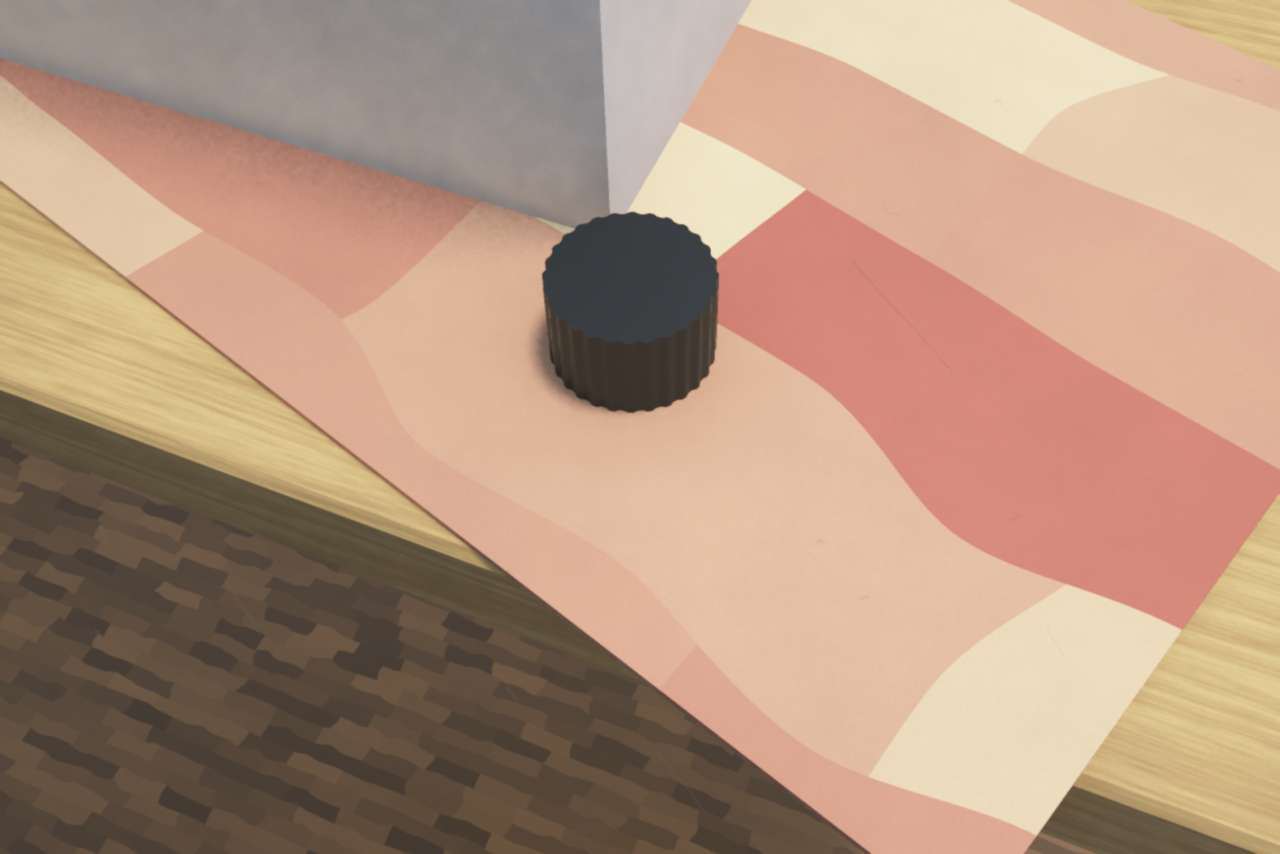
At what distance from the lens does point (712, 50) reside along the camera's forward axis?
35.7 centimetres

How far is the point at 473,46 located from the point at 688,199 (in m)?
0.065

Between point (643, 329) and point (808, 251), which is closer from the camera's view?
point (643, 329)

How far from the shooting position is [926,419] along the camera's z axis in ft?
0.968

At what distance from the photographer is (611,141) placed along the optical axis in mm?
306

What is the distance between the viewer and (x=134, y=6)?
0.330 meters

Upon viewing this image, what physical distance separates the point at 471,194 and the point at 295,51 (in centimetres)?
5.0

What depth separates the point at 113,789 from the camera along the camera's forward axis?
1.110 metres

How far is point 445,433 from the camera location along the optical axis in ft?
0.968

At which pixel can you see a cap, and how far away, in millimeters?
(631, 311), 284 millimeters

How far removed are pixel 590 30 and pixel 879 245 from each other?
0.283ft

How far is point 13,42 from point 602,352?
0.189 meters

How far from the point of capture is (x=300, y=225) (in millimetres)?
331

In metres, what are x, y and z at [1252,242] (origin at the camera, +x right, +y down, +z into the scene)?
(0.139, -0.042, 0.323)

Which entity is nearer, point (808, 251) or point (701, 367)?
point (701, 367)

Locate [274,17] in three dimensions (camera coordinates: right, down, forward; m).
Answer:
(-0.081, -0.091, 0.314)

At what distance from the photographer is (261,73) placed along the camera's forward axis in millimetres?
331

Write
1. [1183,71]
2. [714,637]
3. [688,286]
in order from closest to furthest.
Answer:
[714,637] → [688,286] → [1183,71]
